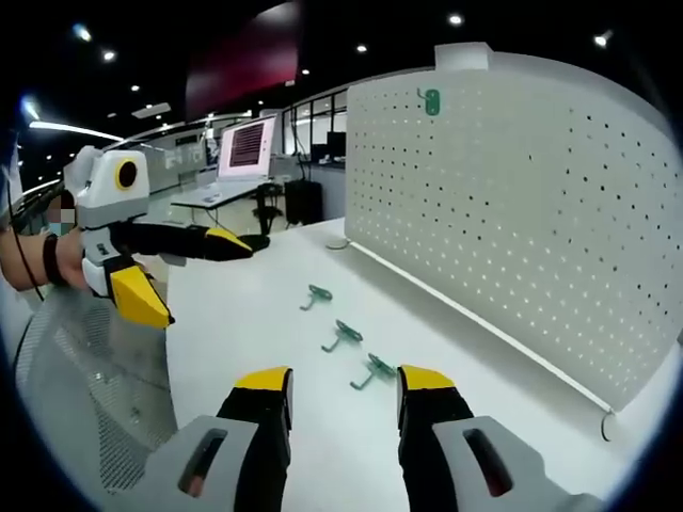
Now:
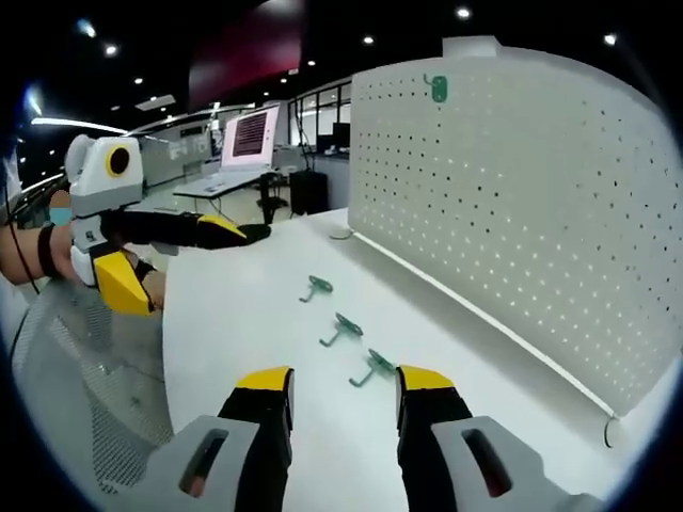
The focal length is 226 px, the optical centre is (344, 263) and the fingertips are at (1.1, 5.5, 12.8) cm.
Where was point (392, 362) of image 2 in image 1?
[390, 365]
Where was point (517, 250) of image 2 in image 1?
[508, 255]
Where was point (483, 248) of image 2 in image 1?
[476, 254]
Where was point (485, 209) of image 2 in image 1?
[476, 217]
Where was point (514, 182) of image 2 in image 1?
[505, 191]
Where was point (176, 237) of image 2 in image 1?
[184, 249]
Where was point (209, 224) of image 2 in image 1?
[217, 237]
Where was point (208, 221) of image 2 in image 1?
[216, 234]
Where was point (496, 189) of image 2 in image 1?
[487, 198]
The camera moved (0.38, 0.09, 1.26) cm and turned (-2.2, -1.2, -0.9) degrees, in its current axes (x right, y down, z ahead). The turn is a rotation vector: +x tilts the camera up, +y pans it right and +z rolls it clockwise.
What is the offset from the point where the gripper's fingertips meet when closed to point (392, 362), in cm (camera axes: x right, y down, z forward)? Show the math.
In image 1: (390, 365)
Lens distortion: small
With the camera's turn undone = (390, 365) rotated by (2.2, 1.2, 0.9) degrees = (393, 356)
Disparity in y = 356 − 362 = -6 px, too small to triangulate
Depth by eye ≈ 23.7 cm
Right of the camera ≈ 5.4 cm
Down from the camera ≈ 11.2 cm
From the fingertips = (right, down, depth) − fingertips = (5.4, 11.2, 23.7) − (1.1, 5.5, 12.8) = (4.3, 5.7, 10.9) cm
Between the fingers? no
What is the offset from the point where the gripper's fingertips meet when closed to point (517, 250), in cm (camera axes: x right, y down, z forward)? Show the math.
In image 1: (508, 255)
Lens distortion: too large to triangulate
Depth by eye ≈ 22.5 cm
Right of the camera ≈ 21.8 cm
Down from the camera ≈ -1.7 cm
From the fingertips = (right, down, depth) − fingertips = (21.8, -1.7, 22.5) − (1.1, 5.5, 12.8) = (20.7, -7.2, 9.7) cm
Between the fingers? no
